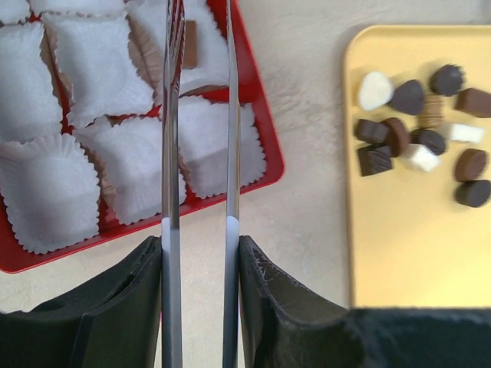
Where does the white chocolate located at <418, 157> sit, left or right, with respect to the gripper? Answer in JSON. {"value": "right"}
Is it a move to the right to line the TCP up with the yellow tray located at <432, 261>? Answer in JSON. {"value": true}
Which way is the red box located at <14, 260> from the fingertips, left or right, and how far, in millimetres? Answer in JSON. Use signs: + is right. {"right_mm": -127}
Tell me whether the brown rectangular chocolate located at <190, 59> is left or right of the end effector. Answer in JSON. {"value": "left"}
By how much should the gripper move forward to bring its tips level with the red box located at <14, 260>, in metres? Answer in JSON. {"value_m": 0.028}
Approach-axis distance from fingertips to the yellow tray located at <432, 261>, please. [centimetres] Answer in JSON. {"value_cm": 8.7}
